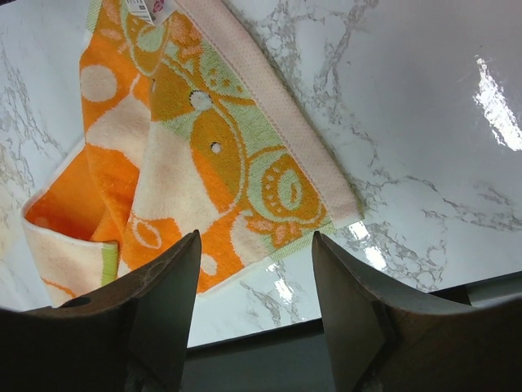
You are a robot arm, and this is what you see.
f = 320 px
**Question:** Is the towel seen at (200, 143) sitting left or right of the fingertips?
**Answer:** left

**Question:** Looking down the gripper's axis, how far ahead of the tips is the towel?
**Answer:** 9.2 cm

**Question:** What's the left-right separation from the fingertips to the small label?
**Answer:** 7.0 cm left

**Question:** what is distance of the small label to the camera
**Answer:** 21.2 cm

